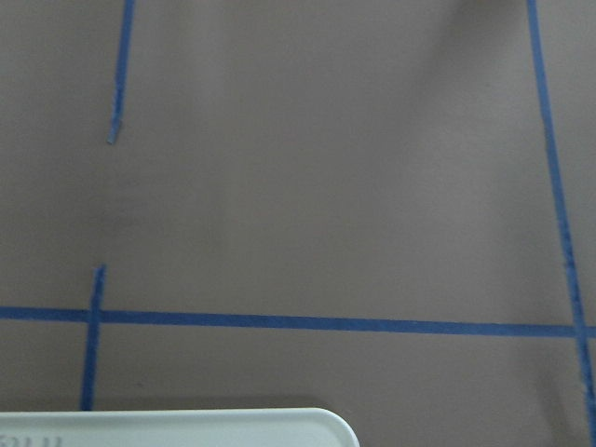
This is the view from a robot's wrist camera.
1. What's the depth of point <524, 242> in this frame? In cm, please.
37.8cm
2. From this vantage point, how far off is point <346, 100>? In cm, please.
40.2cm
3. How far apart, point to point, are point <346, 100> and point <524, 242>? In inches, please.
8.0in
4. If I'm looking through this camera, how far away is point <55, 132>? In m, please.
0.382m
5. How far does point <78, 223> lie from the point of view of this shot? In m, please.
0.363m
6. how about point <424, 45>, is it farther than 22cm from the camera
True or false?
True
